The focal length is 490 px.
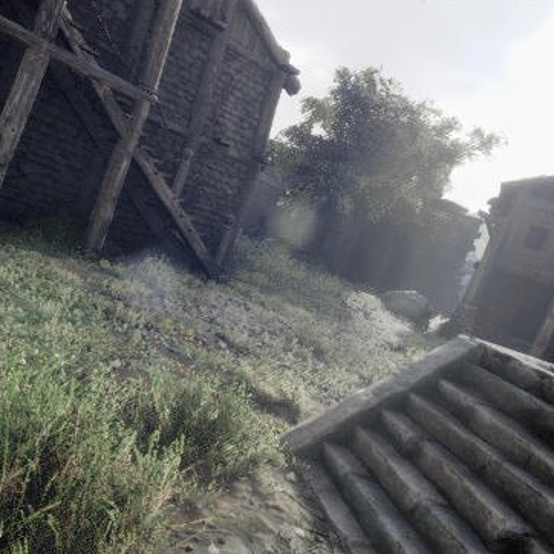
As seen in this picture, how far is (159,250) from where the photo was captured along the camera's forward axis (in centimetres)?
1371

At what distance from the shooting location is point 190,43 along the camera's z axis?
12.9 meters

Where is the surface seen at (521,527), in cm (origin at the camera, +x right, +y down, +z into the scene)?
(155, 160, 345)

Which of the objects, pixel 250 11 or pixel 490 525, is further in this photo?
pixel 250 11

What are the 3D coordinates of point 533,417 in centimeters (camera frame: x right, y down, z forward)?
(205, 112, 428)

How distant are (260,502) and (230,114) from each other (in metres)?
12.5

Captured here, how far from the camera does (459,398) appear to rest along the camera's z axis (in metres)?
4.67

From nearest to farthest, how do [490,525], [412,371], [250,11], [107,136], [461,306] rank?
[490,525] → [412,371] → [107,136] → [250,11] → [461,306]

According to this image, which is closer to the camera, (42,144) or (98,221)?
(98,221)

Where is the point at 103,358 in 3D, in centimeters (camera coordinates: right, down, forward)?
(-185, 85, 507)

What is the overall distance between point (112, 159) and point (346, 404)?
782cm

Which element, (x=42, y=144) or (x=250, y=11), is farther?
(x=250, y=11)

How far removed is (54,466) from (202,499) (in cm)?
121

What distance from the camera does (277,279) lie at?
52.0 feet

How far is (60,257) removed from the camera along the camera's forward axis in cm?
923

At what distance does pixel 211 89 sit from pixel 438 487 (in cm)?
1221

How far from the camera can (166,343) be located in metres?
6.51

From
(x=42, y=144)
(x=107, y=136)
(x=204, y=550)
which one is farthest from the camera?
(x=107, y=136)

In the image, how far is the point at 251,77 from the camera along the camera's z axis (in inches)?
571

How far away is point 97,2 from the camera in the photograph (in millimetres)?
11060

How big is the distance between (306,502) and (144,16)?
1198 cm

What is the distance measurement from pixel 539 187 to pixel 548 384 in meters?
19.2

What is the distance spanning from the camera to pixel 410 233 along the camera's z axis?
31.0 m
